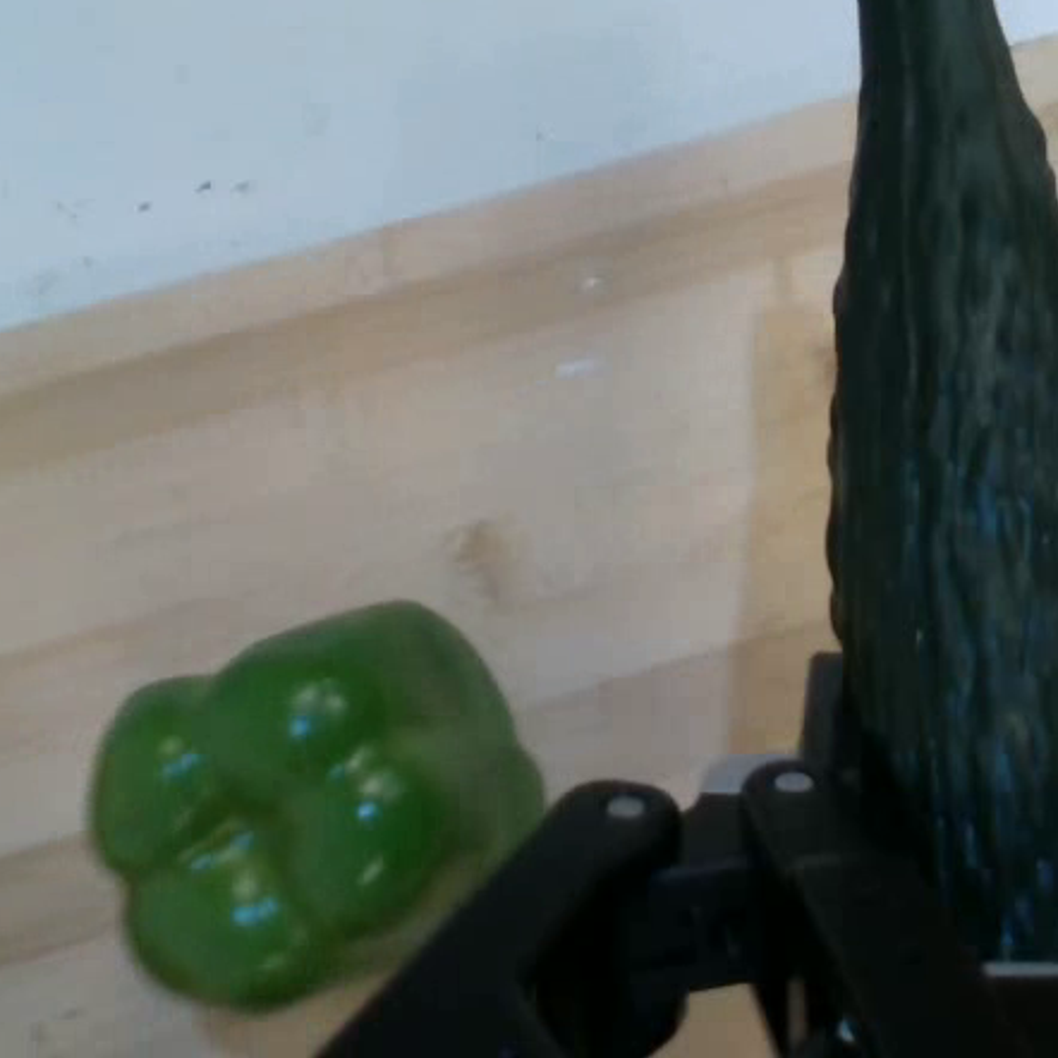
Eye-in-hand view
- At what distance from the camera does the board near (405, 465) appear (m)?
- Roughly 0.357 m
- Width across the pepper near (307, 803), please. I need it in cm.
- Roughly 7.9 cm
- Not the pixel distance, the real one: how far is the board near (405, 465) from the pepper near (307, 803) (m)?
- Roughly 0.128 m
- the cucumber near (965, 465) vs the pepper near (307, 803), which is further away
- The pepper
